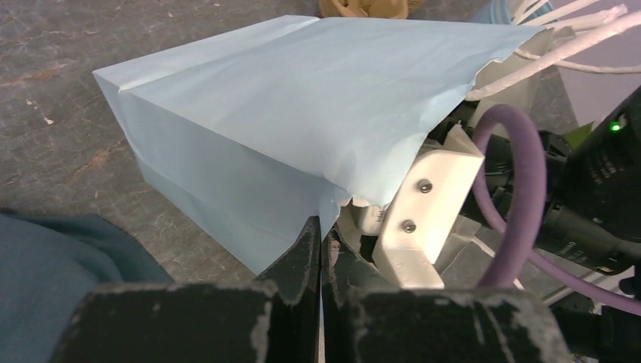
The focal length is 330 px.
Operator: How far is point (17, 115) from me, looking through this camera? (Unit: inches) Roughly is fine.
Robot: I'd say 12 inches.
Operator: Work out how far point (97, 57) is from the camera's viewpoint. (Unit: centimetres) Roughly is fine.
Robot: Point (97, 57) sits about 35 centimetres away.
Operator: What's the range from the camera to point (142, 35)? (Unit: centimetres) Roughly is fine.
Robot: 37 centimetres, roughly.
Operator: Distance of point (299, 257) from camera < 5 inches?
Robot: yes
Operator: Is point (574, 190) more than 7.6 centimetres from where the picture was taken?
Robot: yes
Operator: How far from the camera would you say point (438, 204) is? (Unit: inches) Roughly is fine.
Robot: It's roughly 5 inches from the lens.
